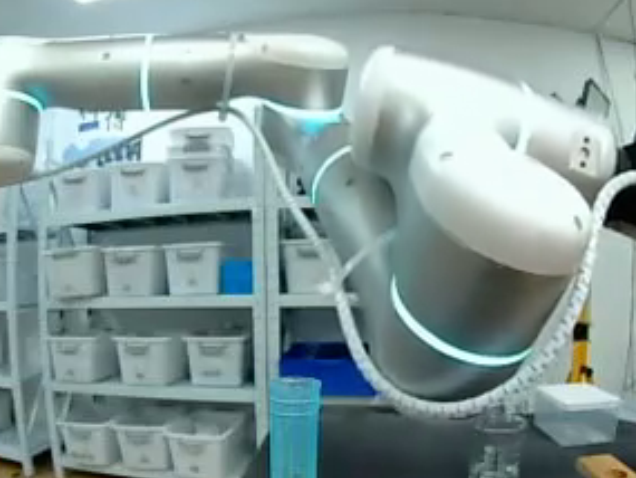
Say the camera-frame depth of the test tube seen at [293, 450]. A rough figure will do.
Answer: 0.1 meters
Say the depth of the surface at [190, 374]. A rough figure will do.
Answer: 2.1 meters
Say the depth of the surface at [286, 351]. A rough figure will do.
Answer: 2.2 meters
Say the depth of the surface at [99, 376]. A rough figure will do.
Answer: 2.0 meters
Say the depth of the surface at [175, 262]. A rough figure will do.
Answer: 2.1 meters
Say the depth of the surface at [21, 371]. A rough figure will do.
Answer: 2.1 meters
